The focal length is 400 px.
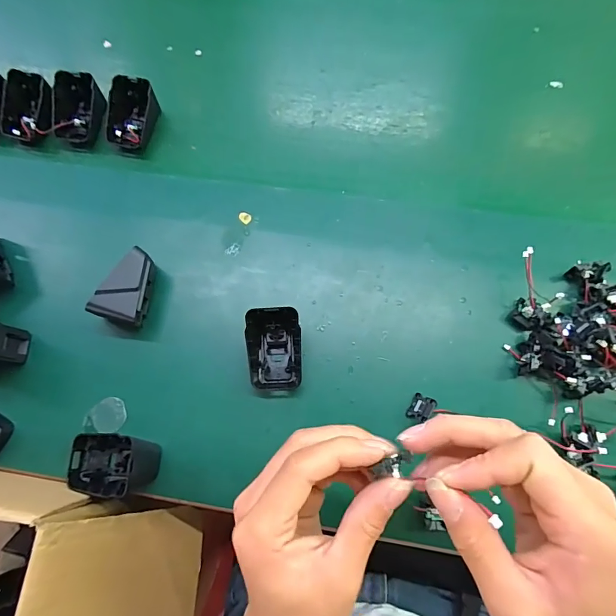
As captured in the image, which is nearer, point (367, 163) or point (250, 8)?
point (367, 163)

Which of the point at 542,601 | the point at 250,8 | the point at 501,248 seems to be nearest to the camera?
the point at 542,601

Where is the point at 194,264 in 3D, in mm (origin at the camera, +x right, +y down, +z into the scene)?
(-108, -41, 379)

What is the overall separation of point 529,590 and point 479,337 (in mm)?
206

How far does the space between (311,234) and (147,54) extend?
317 mm

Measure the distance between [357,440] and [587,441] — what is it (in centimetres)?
21.9

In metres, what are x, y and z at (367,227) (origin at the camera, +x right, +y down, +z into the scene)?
(0.058, -0.078, 0.385)

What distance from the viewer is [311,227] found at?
0.39 meters

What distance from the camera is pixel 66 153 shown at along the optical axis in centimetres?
44.4

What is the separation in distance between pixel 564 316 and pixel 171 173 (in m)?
0.40

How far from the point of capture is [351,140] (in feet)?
1.39

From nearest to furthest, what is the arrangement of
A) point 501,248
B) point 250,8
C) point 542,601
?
point 542,601
point 501,248
point 250,8

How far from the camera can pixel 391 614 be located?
36.7 centimetres

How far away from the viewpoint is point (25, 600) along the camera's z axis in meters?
0.24

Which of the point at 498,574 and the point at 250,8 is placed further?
the point at 250,8

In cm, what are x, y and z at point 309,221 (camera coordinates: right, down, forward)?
(0.1, -8.6, 39.0)

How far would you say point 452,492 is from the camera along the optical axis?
7.48 inches

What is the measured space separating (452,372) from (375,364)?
66 millimetres

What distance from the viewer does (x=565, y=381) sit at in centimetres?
32.6

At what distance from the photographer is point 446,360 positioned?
1.123 feet

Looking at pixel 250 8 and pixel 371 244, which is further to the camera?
pixel 250 8

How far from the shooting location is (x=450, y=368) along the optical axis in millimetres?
340

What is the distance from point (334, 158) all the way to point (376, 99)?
0.306ft
